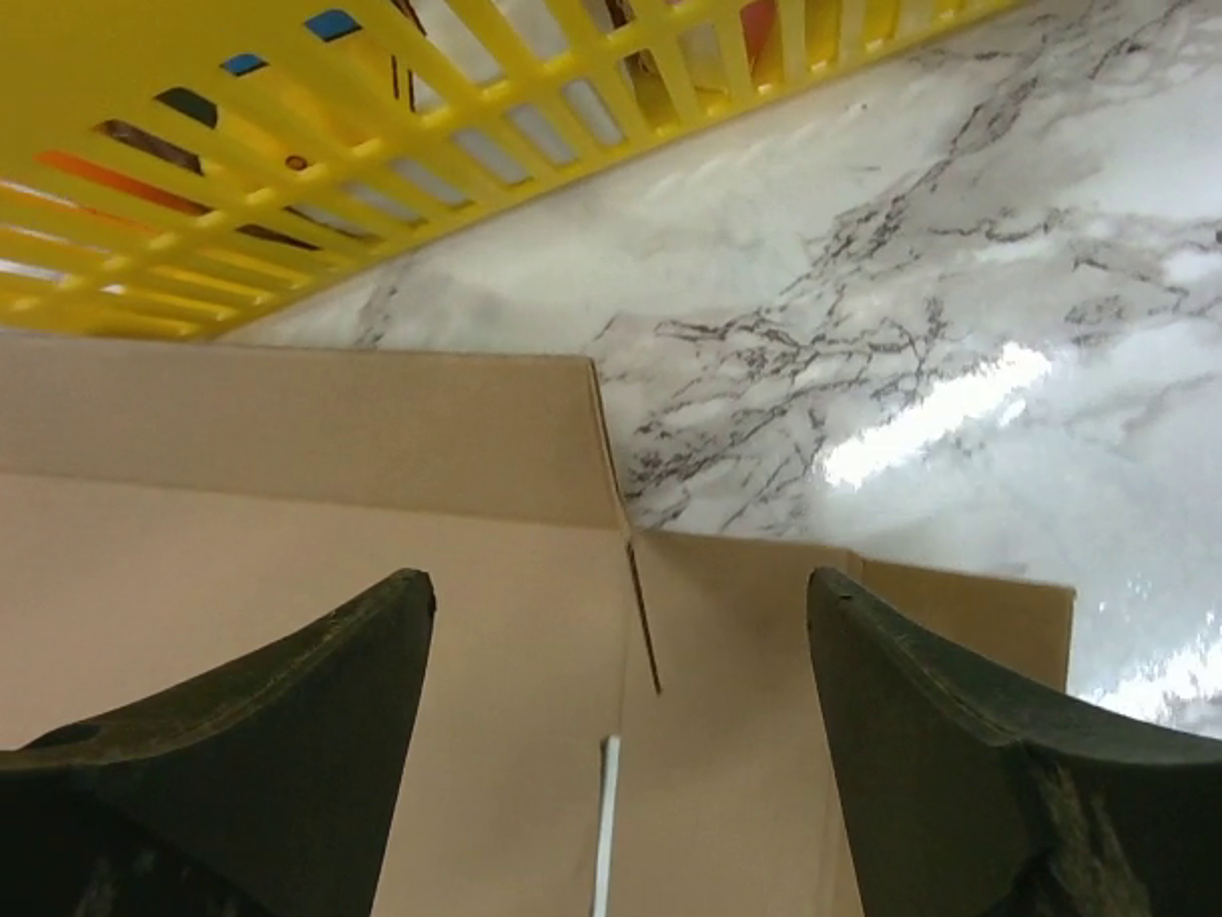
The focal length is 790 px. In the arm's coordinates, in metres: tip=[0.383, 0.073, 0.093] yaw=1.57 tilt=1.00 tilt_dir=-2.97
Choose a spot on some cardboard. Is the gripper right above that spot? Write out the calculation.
Cardboard: at (203, 496)
Going straight down, the gripper lands at: (696, 582)
Error right in the picture ≈ -0.169 m
Error up in the picture ≈ 0.030 m
Picture right, in the arm's axes = (cos(yaw), sin(yaw)) = (cos(1.57), sin(1.57)) = (0.001, 1.000)
Picture up, in the arm's axes = (-sin(yaw), cos(yaw)) = (-1.000, 0.001)
Move = error right × picture right + error up × picture up = -0.169 × (0.001, 1.000) + 0.030 × (-1.000, 0.001) = (-0.030, -0.169) m
Goal = tip + move = (0.383, 0.073) + (-0.030, -0.169) = (0.353, -0.096) m
Distance to move = √((-0.030)² + (-0.169)²) = 0.172 m
Lined up (within 0.02 m)? 0.172 ≥ 0.02, so no
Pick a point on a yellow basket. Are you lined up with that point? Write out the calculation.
Yellow basket: at (211, 159)
Going straight down, the gripper lands at: (696, 582)
Error right in the picture ≈ -0.083 m
Error up in the picture ≈ 0.091 m
Picture right, in the arm's axes = (cos(yaw), sin(yaw)) = (cos(1.57), sin(1.57)) = (0.001, 1.000)
Picture up, in the arm's axes = (-sin(yaw), cos(yaw)) = (-1.000, 0.001)
Move = error right × picture right + error up × picture up = -0.083 × (0.001, 1.000) + 0.091 × (-1.000, 0.001) = (-0.091, -0.083) m
Goal = tip + move = (0.383, 0.073) + (-0.091, -0.083) = (0.292, -0.010) m
Distance to move = √((-0.091)² + (-0.083)²) = 0.123 m
Lined up (within 0.02 m)? 0.123 ≥ 0.02, so no
